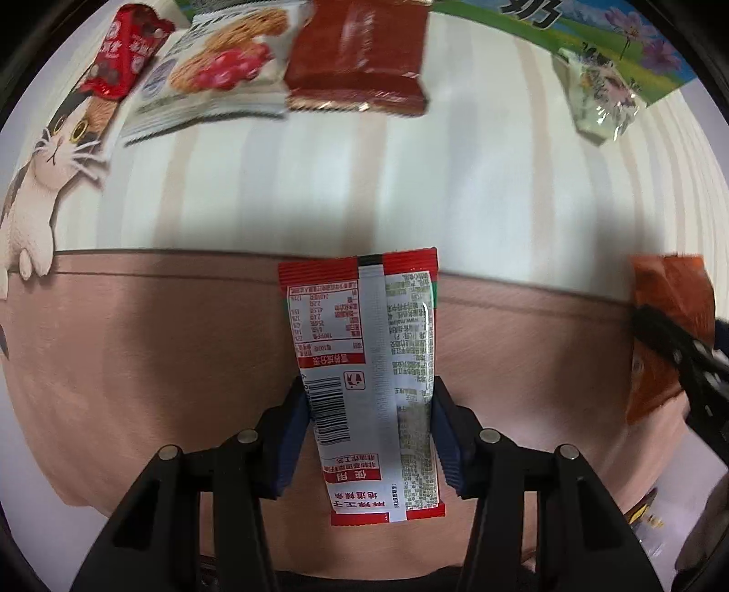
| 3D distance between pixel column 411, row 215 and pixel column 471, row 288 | 3.8 centimeters |
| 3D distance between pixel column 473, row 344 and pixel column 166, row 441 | 15.7 centimeters |
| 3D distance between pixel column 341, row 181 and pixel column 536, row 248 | 8.9 centimeters |
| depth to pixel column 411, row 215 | 10.3 centimeters |
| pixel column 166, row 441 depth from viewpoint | 10.5 centimeters |
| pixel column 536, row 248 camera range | 10.7 centimeters |
